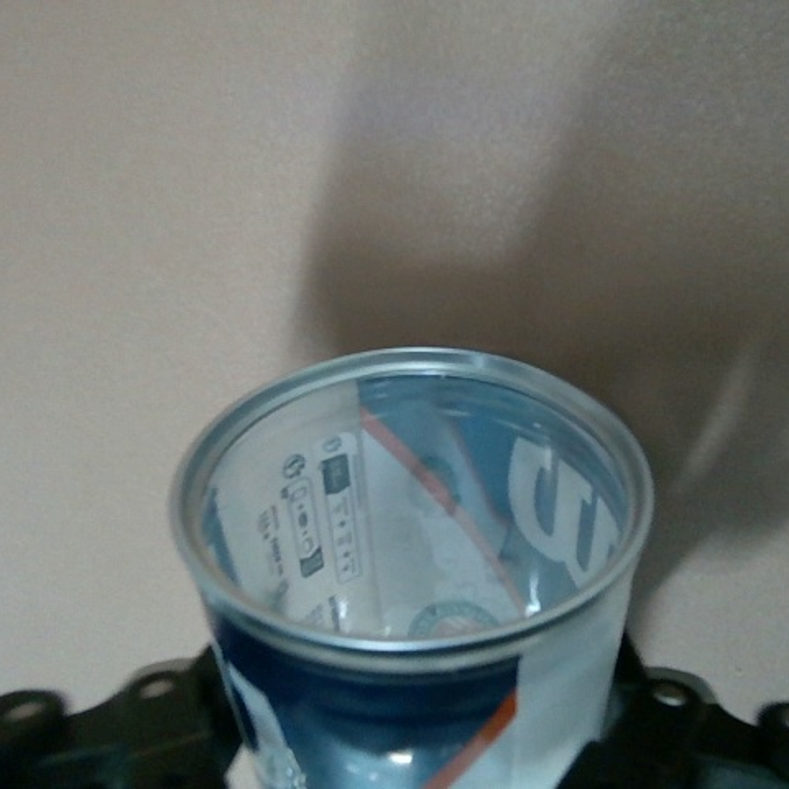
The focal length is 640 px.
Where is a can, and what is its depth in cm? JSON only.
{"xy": [411, 526], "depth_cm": 14.9}
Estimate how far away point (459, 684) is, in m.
0.086
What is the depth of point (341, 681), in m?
0.085
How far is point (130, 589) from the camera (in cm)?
21.4
